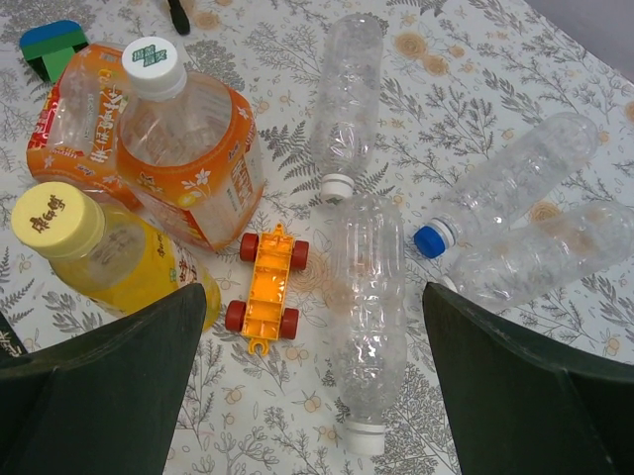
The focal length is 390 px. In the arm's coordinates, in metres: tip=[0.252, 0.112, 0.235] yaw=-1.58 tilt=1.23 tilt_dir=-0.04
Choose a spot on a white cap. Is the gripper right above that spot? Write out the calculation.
White cap: at (157, 74)
Going straight down, the gripper lands at: (298, 347)
Gap right in the image ≈ -0.080 m
Gap up in the image ≈ 0.117 m
Image right, in the arm's axes = (cos(yaw), sin(yaw)) = (cos(-1.58), sin(-1.58)) = (-0.009, -1.000)
Image up, in the arm's axes = (-sin(yaw), cos(yaw)) = (1.000, -0.009)
Move = gap right × image right + gap up × image up = -0.080 × (-0.009, -1.000) + 0.117 × (1.000, -0.009) = (0.118, 0.079) m
Target = tip + move = (0.252, 0.112) + (0.118, 0.079) = (0.370, 0.191) m
Length of the move = √(0.118² + 0.079²) = 0.142 m
Lined up (within 0.02 m)? 0.142 ≥ 0.02, so no
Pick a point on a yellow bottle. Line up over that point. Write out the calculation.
Yellow bottle: at (100, 247)
Going straight down, the gripper lands at: (298, 347)
Gap right in the image ≈ -0.092 m
Gap up in the image ≈ 0.023 m
Image right, in the arm's axes = (cos(yaw), sin(yaw)) = (cos(-1.58), sin(-1.58)) = (-0.009, -1.000)
Image up, in the arm's axes = (-sin(yaw), cos(yaw)) = (1.000, -0.009)
Move = gap right × image right + gap up × image up = -0.092 × (-0.009, -1.000) + 0.023 × (1.000, -0.009) = (0.024, 0.092) m
Target = tip + move = (0.252, 0.112) + (0.024, 0.092) = (0.276, 0.204) m
Length of the move = √(0.024² + 0.092²) = 0.095 m
Lined up before moving (within 0.02 m)? 0.095 ≥ 0.02, so no
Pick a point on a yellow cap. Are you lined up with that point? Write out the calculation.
Yellow cap: at (57, 222)
Going straight down, the gripper lands at: (298, 347)
Gap right in the image ≈ -0.102 m
Gap up in the image ≈ 0.027 m
Image right, in the arm's axes = (cos(yaw), sin(yaw)) = (cos(-1.58), sin(-1.58)) = (-0.009, -1.000)
Image up, in the arm's axes = (-sin(yaw), cos(yaw)) = (1.000, -0.009)
Move = gap right × image right + gap up × image up = -0.102 × (-0.009, -1.000) + 0.027 × (1.000, -0.009) = (0.028, 0.102) m
Target = tip + move = (0.252, 0.112) + (0.028, 0.102) = (0.280, 0.214) m
Length of the move = √(0.028² + 0.102²) = 0.106 m
Lined up (within 0.02 m)? 0.106 ≥ 0.02, so no
